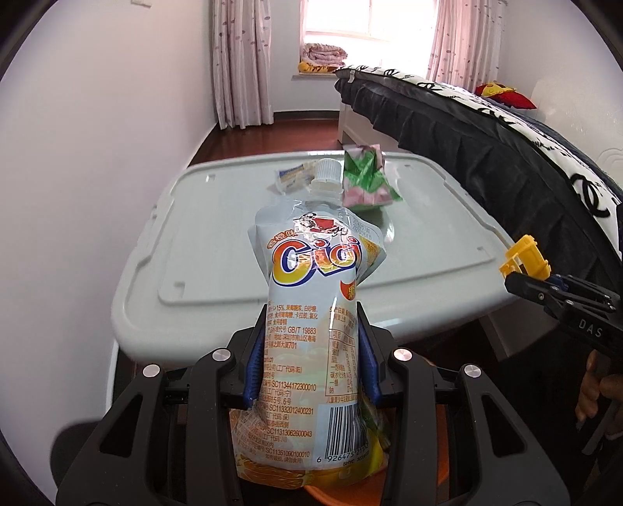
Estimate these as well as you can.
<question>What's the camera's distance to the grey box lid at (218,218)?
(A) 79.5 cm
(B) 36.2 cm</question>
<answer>(B) 36.2 cm</answer>
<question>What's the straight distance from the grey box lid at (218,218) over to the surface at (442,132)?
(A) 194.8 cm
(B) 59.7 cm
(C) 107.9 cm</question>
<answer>(B) 59.7 cm</answer>
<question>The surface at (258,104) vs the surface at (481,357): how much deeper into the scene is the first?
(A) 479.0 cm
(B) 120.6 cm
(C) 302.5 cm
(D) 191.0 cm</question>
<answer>(B) 120.6 cm</answer>
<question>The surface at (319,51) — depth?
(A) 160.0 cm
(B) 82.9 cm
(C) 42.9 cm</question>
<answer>(A) 160.0 cm</answer>
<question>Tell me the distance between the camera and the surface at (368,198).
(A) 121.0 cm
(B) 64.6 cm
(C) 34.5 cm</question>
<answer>(C) 34.5 cm</answer>
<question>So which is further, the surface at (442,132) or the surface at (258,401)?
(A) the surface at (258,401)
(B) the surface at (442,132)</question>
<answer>(B) the surface at (442,132)</answer>
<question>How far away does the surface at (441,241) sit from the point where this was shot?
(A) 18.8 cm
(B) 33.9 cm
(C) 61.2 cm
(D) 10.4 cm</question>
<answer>(B) 33.9 cm</answer>
